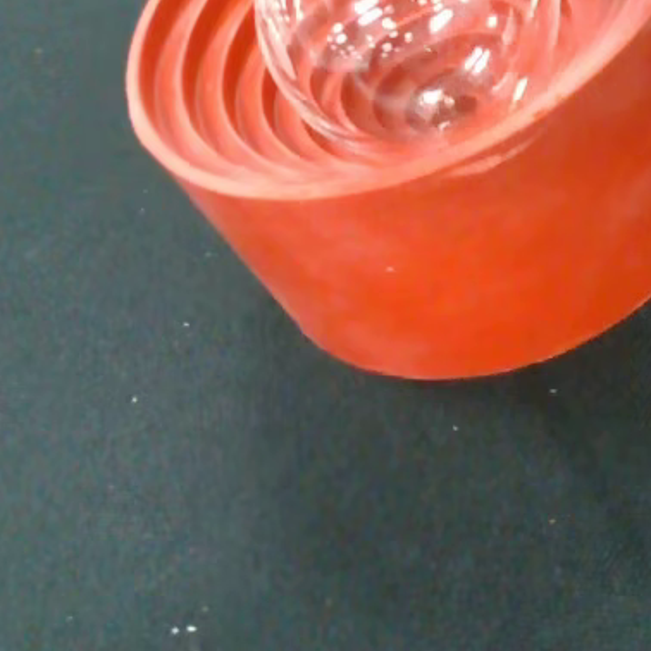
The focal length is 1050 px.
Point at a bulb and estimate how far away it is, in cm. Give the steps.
Position in the image: (405, 9)
Edges: (255, 22), (558, 22)
Apparent size = 558 - 255 = 303 px
Physical size: about 4.8 cm
Depth = focal length * physical size / apparent size = 1050 * 4.8 / 303 = 16.6 cm
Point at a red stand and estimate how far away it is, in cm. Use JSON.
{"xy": [514, 252], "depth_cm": 15.2}
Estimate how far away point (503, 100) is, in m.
0.162
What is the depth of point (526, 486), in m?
0.162
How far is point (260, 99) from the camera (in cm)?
18.3
